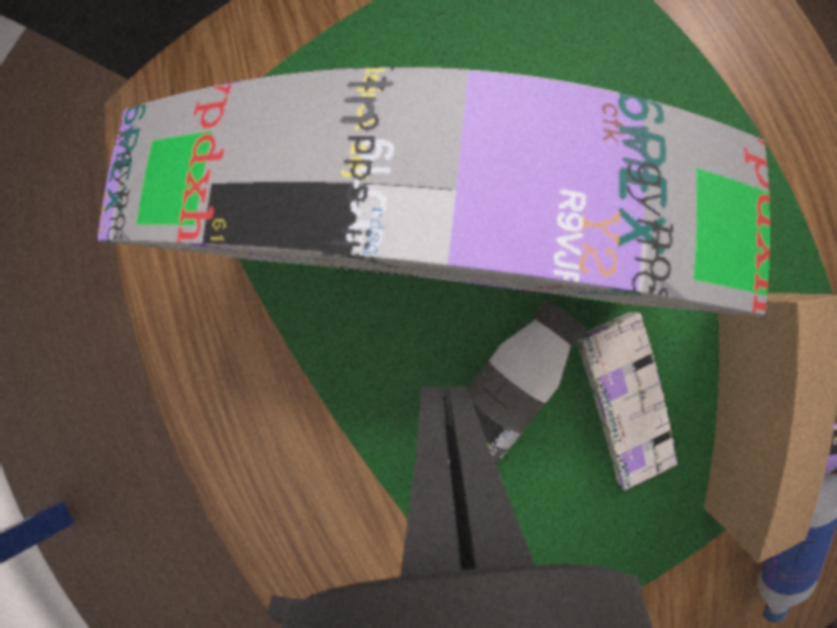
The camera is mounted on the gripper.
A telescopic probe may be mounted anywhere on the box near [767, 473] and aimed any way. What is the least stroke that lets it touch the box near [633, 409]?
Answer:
~4 cm
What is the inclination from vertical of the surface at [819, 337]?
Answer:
~90 degrees
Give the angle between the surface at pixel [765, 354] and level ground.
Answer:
~90 degrees
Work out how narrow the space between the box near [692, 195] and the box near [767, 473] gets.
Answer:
~8 cm
